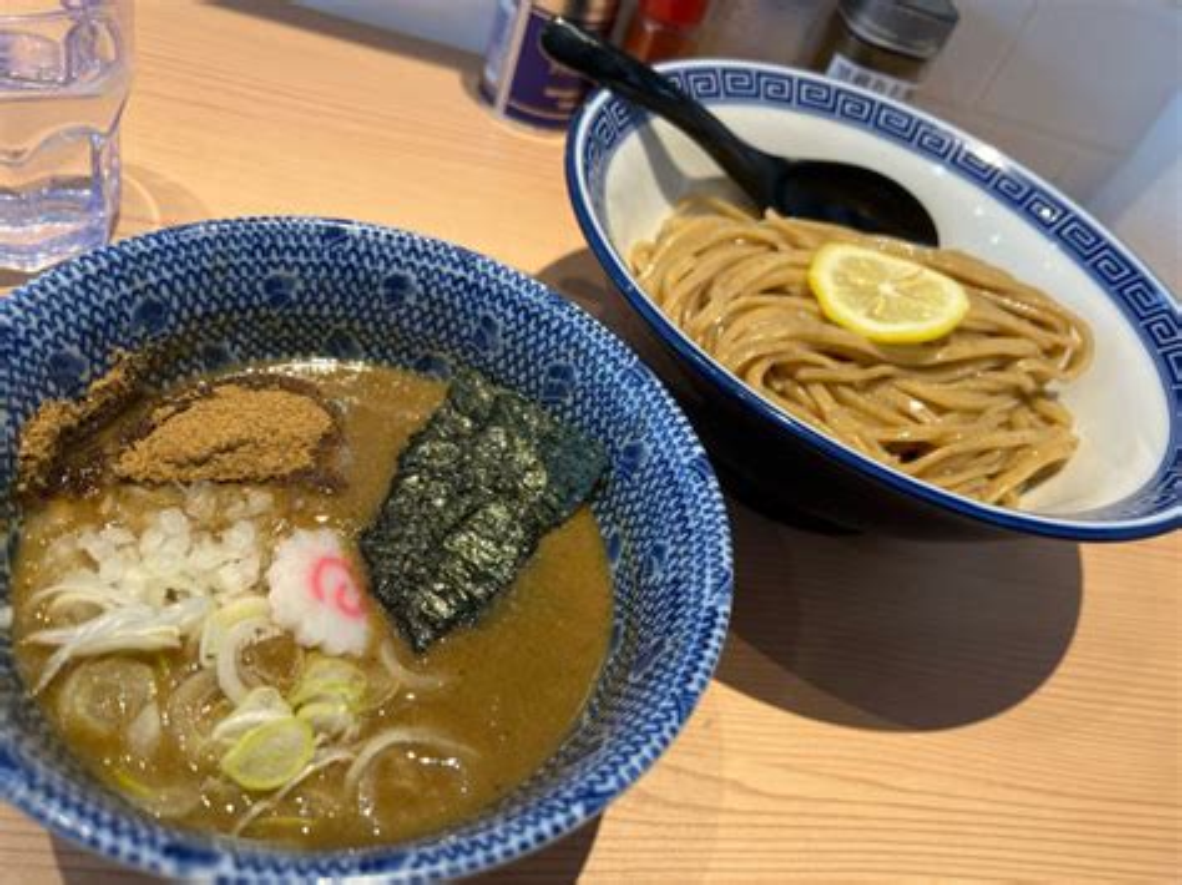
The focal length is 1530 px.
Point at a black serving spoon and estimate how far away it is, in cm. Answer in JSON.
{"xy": [741, 158], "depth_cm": 51.1}
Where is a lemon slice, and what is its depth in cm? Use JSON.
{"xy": [884, 295], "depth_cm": 48.5}
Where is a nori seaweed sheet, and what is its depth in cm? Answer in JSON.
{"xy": [472, 507], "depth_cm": 41.0}
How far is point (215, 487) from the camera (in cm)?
40.1
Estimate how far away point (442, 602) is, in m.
0.392
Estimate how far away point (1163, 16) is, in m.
0.595
